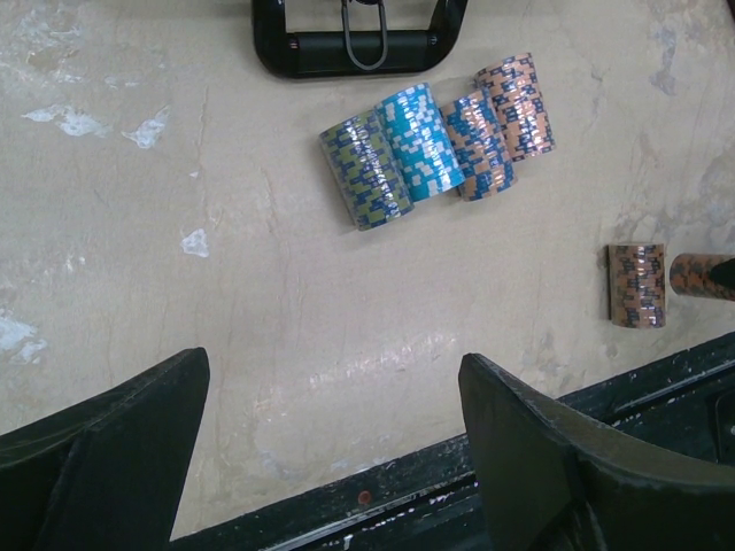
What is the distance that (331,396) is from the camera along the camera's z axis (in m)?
0.340

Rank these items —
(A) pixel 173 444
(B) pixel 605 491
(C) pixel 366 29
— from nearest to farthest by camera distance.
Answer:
(B) pixel 605 491 → (A) pixel 173 444 → (C) pixel 366 29

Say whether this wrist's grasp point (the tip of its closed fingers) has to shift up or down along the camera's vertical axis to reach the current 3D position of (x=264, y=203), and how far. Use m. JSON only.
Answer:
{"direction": "up", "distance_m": 0.071}

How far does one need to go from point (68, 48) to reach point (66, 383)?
18.8cm

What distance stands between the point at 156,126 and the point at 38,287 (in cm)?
11.3

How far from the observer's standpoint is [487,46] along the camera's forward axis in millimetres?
369

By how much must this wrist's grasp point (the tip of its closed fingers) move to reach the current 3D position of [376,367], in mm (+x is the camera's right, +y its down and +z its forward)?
(16, 40, 204)

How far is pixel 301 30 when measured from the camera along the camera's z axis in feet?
1.028

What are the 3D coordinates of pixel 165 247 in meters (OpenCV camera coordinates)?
(-0.121, -0.017, 0.294)

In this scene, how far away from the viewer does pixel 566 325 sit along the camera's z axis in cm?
41.5

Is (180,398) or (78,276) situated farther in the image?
(78,276)

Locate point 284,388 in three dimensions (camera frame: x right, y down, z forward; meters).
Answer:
(-0.056, 0.075, 0.328)

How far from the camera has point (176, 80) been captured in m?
0.291

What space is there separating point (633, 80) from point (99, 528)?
48.5cm

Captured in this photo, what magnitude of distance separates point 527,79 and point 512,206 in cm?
9.3

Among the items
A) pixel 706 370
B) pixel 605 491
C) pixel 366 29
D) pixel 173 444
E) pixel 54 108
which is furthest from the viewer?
pixel 706 370

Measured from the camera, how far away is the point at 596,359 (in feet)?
1.410

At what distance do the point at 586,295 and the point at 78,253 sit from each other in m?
0.378

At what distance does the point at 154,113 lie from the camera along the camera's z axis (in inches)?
11.30

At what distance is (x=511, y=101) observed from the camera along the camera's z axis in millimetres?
339

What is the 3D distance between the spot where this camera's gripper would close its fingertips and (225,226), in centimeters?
18.5

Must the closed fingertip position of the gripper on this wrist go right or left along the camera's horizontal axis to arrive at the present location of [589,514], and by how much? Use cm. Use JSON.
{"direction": "right", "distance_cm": 4.1}

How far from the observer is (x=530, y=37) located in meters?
0.382

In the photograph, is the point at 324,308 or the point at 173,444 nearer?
the point at 173,444

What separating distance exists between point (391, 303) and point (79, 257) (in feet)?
0.649

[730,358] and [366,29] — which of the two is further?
[730,358]

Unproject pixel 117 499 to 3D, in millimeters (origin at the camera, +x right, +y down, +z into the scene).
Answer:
(-46, 41, 90)
